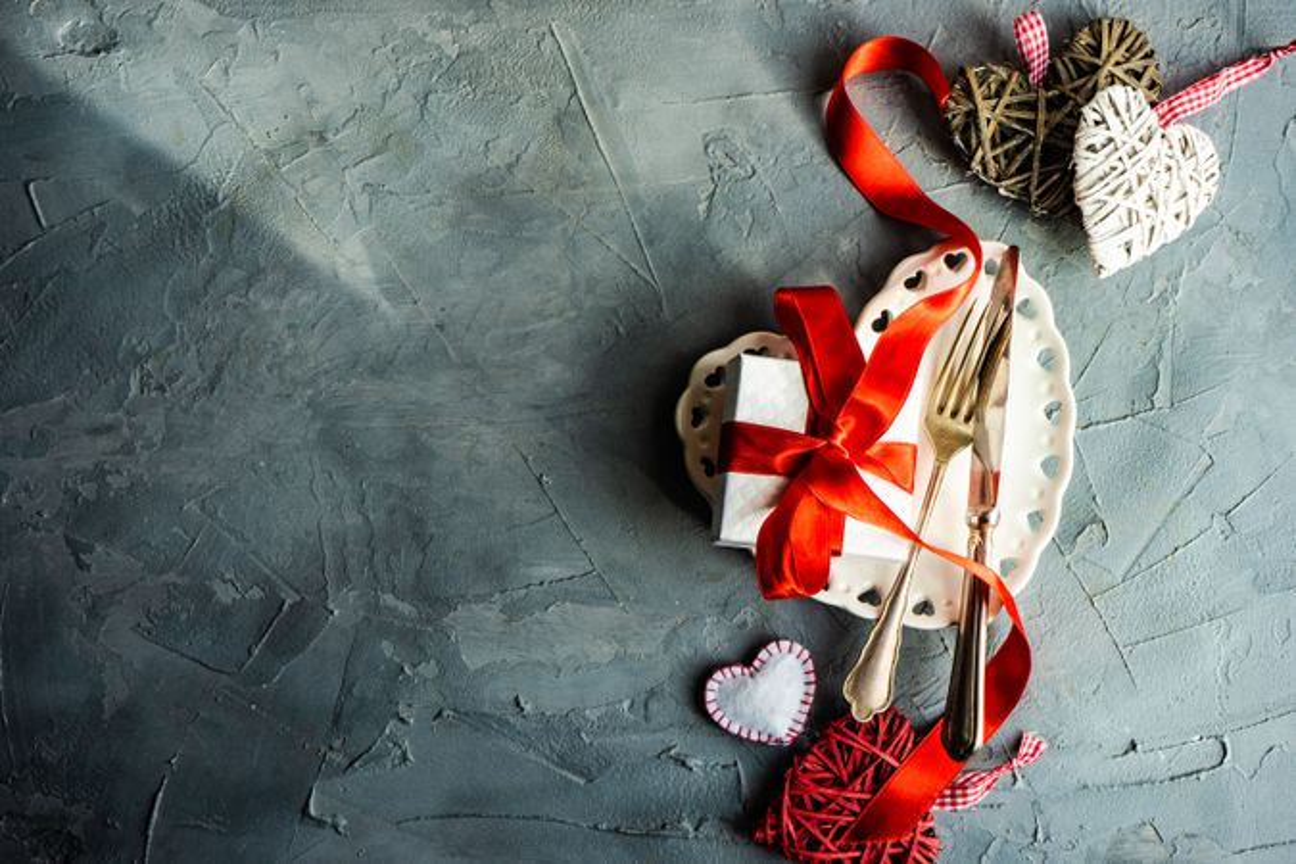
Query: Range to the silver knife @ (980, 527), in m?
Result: 0.748 meters
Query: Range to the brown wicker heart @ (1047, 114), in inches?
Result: 30.4 inches
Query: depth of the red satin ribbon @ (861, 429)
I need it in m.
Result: 0.734 meters
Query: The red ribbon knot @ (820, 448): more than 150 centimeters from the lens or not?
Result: no
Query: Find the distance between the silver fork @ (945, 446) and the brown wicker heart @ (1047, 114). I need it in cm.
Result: 15.0 centimeters
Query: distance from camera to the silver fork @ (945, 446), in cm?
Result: 75.0 centimeters
